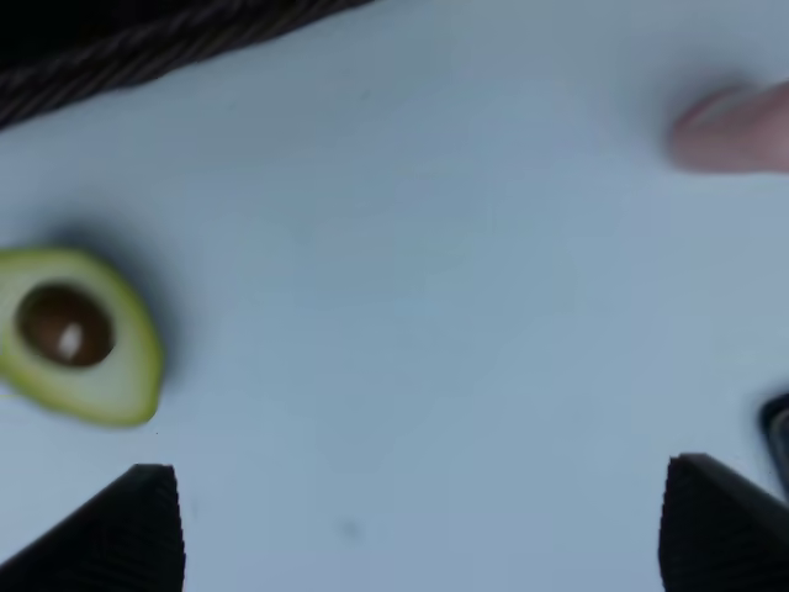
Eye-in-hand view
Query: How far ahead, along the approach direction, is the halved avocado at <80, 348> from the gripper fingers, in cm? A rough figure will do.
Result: 18 centimetres
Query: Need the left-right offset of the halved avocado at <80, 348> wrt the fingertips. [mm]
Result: Left: 136 millimetres
